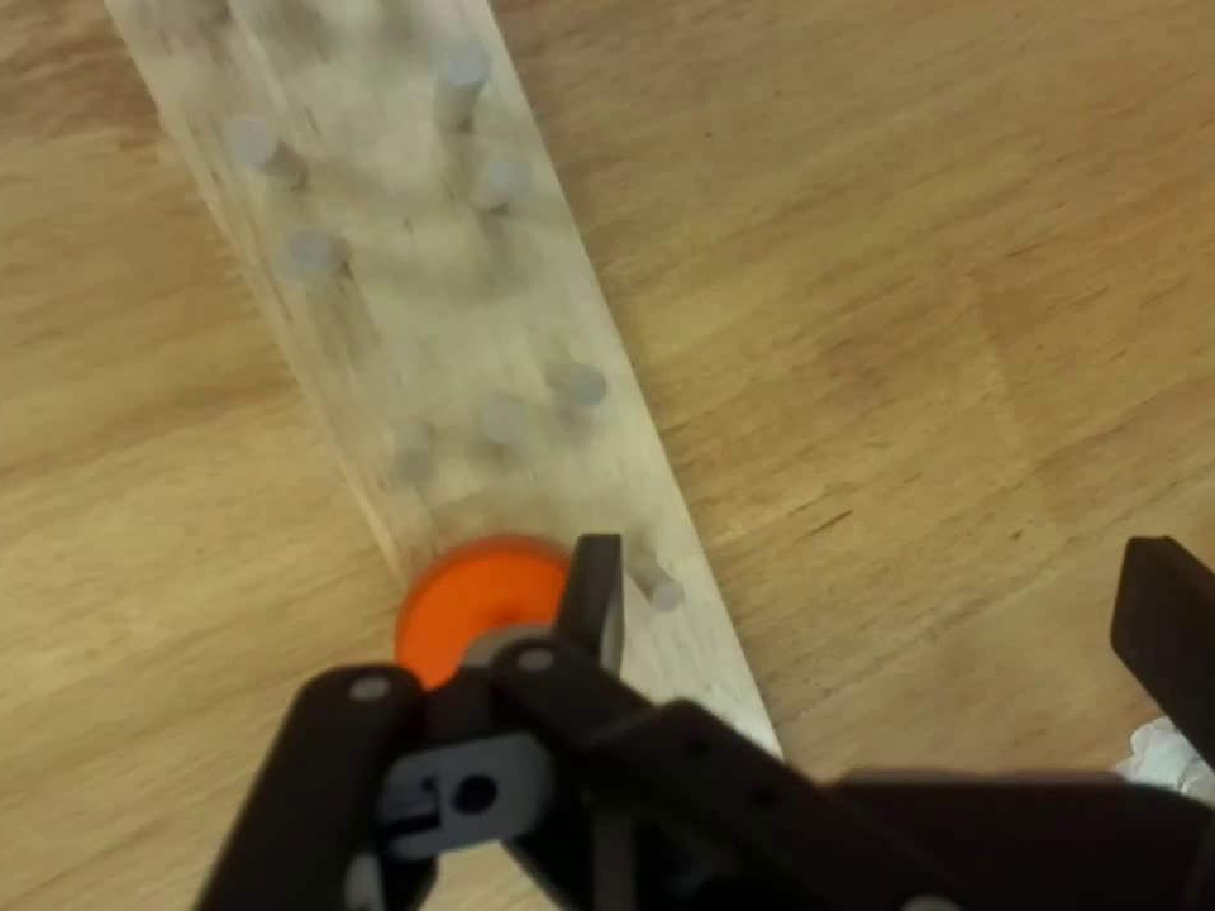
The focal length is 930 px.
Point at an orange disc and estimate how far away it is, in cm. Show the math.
Location: (491, 586)
Edge pixels: (395, 646), (562, 552)
Apparent size = √((562 - 395)² + (646 - 552)²) = 192 px
Actual size ≈ 3.4 cm
Distance = focal length × actual size / apparent size = 930 × 3.4 / 192 = 16.5 cm
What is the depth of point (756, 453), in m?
0.192
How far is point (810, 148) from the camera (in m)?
0.183
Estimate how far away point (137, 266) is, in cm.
15.4
